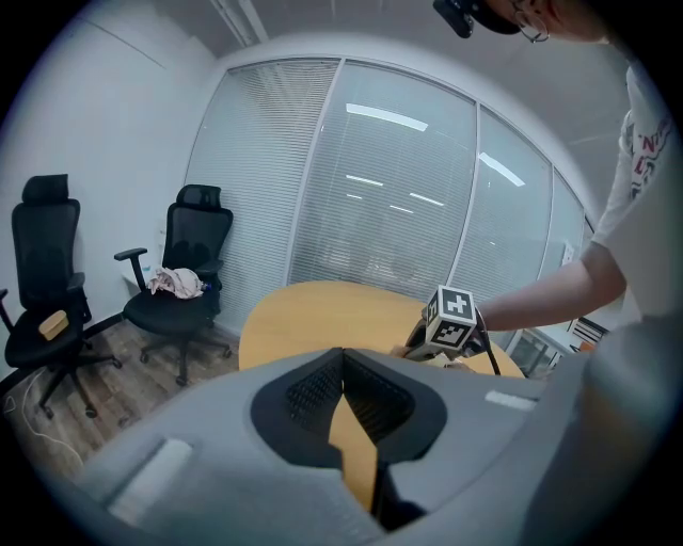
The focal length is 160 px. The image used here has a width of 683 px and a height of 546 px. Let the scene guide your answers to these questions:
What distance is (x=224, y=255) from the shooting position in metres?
1.06

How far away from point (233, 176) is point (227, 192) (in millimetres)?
121

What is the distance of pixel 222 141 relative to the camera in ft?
2.82

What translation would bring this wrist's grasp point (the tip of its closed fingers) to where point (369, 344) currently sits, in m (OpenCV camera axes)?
(0.072, 0.157, 0.305)

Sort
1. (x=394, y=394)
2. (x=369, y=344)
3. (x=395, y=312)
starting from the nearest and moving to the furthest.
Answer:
(x=394, y=394) < (x=369, y=344) < (x=395, y=312)

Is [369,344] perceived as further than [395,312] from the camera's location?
No

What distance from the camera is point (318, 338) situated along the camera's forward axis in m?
0.40

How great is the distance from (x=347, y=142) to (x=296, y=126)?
36.7cm

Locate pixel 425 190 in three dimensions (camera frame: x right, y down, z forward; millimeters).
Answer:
(533, -497, 891)

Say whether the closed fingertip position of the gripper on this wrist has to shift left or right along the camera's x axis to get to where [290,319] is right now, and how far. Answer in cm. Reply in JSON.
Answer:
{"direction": "left", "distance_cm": 15.5}

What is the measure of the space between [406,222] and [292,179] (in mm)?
762

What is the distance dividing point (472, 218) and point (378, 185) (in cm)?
68.7

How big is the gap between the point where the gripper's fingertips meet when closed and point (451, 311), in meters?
0.20

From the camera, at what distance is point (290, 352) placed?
12.75 inches

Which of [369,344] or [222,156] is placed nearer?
[369,344]

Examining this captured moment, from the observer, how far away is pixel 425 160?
848 mm

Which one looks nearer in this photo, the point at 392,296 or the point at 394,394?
the point at 394,394

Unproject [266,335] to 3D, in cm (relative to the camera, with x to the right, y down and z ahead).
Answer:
(-18.1, 16.2, 35.4)

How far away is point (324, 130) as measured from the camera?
84.8 cm

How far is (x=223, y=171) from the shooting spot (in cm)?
91.7

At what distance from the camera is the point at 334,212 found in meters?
0.96

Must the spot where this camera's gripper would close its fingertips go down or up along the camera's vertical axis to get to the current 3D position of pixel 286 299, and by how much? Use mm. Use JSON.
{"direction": "down", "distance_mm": 57}

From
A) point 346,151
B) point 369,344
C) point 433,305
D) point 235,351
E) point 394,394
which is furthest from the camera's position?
point 235,351

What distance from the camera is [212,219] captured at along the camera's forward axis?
89.6cm

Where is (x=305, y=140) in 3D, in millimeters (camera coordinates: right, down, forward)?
(-225, -827, 859)

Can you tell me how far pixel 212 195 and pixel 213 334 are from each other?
1105 millimetres

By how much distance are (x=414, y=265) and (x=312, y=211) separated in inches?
29.18
